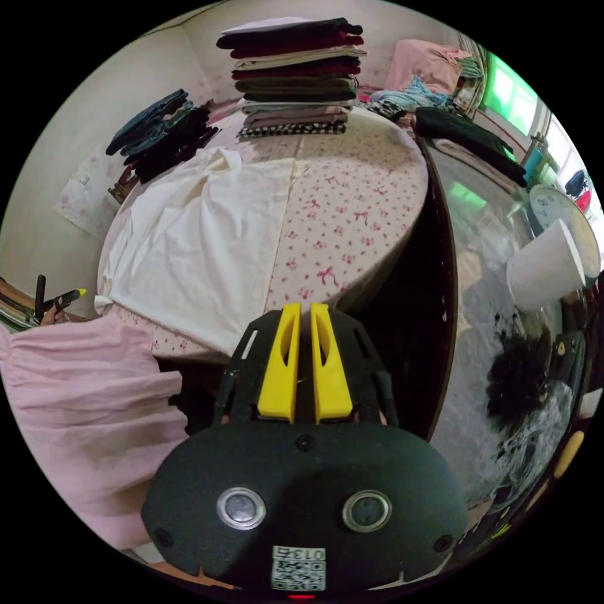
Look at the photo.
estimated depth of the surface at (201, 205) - 30.4 centimeters
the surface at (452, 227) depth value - 19.2 centimeters
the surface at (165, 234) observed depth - 30.0 centimeters
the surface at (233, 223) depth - 26.9 centimeters
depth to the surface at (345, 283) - 21.5 centimeters
